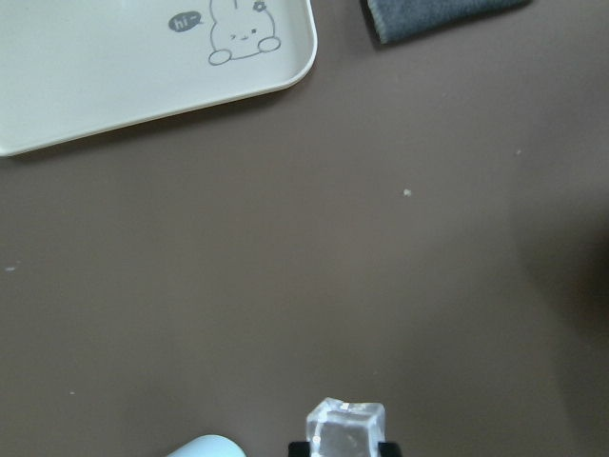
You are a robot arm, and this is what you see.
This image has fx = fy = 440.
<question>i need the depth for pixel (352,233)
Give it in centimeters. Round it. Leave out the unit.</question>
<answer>33</answer>
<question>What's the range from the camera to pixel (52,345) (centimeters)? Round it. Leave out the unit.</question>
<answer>36</answer>
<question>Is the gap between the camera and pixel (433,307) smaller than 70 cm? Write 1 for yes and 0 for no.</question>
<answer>1</answer>
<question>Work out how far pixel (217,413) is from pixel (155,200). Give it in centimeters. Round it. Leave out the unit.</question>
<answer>17</answer>
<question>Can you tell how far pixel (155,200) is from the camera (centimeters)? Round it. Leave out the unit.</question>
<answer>35</answer>
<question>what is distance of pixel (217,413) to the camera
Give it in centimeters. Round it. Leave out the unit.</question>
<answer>34</answer>
